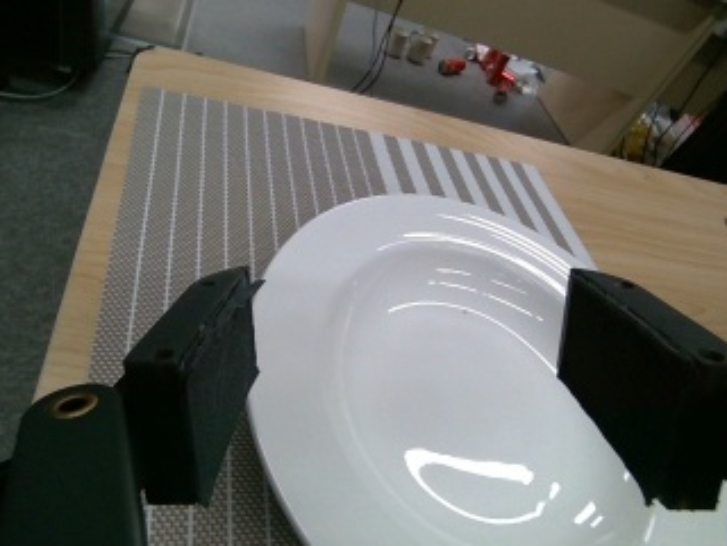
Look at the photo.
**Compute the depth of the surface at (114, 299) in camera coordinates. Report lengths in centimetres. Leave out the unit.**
20.6

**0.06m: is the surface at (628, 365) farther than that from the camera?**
Yes.

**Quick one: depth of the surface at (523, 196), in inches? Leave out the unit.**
14.6

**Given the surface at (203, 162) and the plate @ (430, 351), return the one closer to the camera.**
plate @ (430, 351)

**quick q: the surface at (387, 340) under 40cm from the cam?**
Yes.

